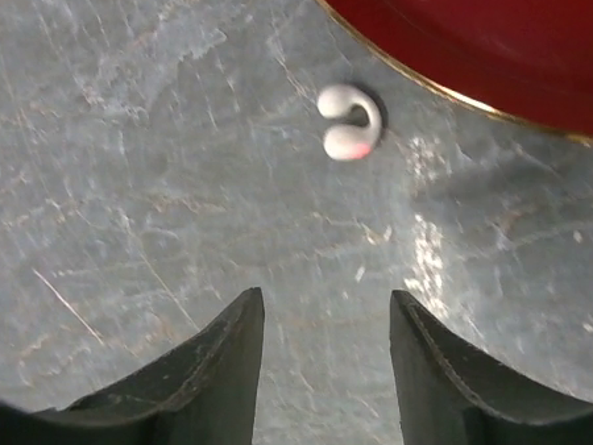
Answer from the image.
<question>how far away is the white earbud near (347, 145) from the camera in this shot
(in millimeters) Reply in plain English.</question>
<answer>Measured from the camera, the white earbud near (347, 145) is 189 mm away.</answer>
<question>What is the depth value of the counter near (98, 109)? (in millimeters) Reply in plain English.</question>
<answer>The distance between the camera and the counter near (98, 109) comes out to 271 mm.</answer>
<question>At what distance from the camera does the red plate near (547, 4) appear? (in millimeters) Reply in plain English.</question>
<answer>The red plate near (547, 4) appears at a camera distance of 150 mm.</answer>
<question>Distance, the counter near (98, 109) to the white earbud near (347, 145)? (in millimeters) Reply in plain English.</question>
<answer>Taking depth into account, the counter near (98, 109) and the white earbud near (347, 145) are 149 mm apart.</answer>
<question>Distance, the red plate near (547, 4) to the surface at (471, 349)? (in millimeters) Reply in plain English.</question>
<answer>The real-world distance between the red plate near (547, 4) and the surface at (471, 349) is approximately 114 mm.</answer>
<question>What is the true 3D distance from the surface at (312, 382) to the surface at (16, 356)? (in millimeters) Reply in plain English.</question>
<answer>The estimated distance from the surface at (16, 356) to the surface at (312, 382) is 254 mm.</answer>
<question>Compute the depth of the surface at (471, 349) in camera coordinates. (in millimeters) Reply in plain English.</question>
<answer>The estimated depth of the surface at (471, 349) from the camera is 94 mm.</answer>
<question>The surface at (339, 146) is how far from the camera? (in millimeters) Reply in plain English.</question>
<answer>Seen from the camera, the surface at (339, 146) lies at a depth of 189 mm.</answer>
